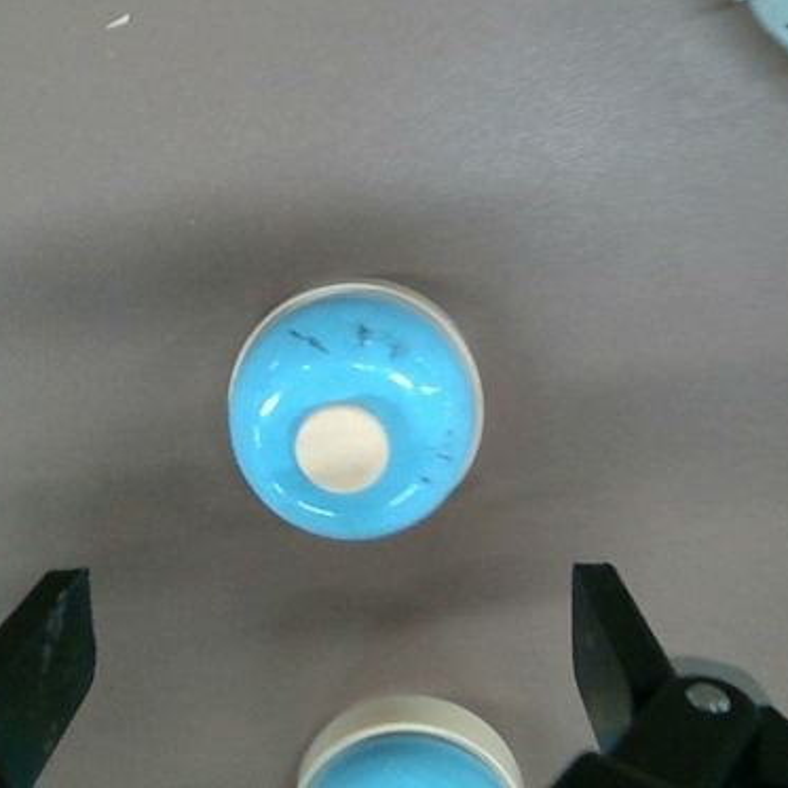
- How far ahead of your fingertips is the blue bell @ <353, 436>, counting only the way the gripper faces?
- 15 millimetres
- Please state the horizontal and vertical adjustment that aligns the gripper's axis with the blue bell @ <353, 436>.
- 4 millimetres right; 26 millimetres up
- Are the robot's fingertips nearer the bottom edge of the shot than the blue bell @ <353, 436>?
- yes
